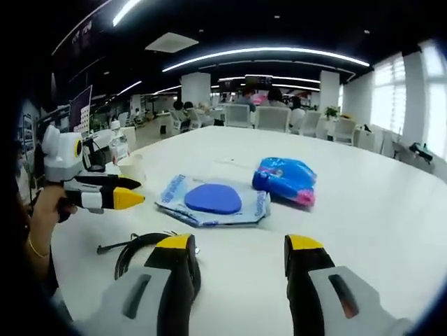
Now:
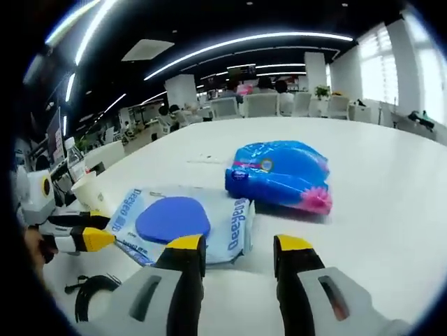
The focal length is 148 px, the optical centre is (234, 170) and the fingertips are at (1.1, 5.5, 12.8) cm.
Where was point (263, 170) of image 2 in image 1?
[277, 175]
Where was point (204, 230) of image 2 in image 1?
[238, 206]
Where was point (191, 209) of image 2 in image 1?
[228, 193]
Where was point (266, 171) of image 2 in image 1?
[278, 176]
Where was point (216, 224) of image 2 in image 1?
[246, 203]
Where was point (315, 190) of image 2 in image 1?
[306, 191]
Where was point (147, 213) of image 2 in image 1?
[194, 192]
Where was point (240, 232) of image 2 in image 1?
[263, 207]
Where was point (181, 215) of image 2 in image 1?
[222, 196]
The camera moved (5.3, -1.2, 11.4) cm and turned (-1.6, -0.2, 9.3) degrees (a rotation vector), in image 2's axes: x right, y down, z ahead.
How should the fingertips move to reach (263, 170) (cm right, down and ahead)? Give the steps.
In image 1: (277, 175)
Lens distortion: too large to triangulate
Depth by eye ≈ 18.5 cm
Right of the camera = (x - centre x) · depth / focal length = (263 - 234) · 18.5 / 148 = 3.6 cm
Down from the camera = (y - centre y) · depth / focal length = (170 - 170) · 18.5 / 148 = 0.0 cm
From the fingertips = (right, down, depth) - fingertips = (3.6, 0.0, 18.5) - (1.1, 5.5, 12.8) = (2.5, -5.5, 5.7) cm
Between the fingers? no
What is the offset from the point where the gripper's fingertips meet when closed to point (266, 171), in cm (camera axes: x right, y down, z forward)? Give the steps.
In image 1: (278, 176)
Lens distortion: too large to triangulate
Depth by eye ≈ 18.4 cm
Right of the camera = (x - centre x) · depth / focal length = (266 - 234) · 18.4 / 148 = 4.0 cm
Down from the camera = (y - centre y) · depth / focal length = (171 - 170) · 18.4 / 148 = 0.1 cm
From the fingertips = (right, down, depth) - fingertips = (4.0, 0.1, 18.4) - (1.1, 5.5, 12.8) = (2.9, -5.4, 5.6) cm
Between the fingers? no
